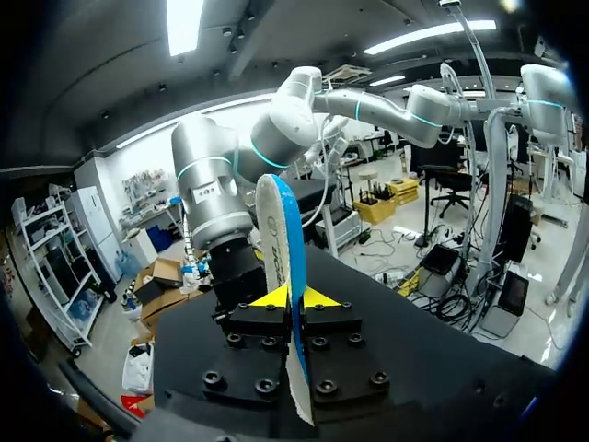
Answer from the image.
### Is the surface at (357, 257) at a shallower depth than the surface at (324, 277)? (Y/N)
N

### What is the distance between the camera and the surface at (251, 348)? Round it. Answer in a sentence.
Seen from the camera, the surface at (251, 348) lies at a depth of 6 cm.

### Guess how far the surface at (266, 77) is from the lens. Round it. Answer in a sentence.
The estimated depth of the surface at (266, 77) from the camera is 385 cm.

### Pick the farther one: the surface at (340, 93) or the surface at (413, 270). Answer in a sentence.
Checking the surface at (340, 93) against the surface at (413, 270), the farther from the camera turns out to be the surface at (413, 270).

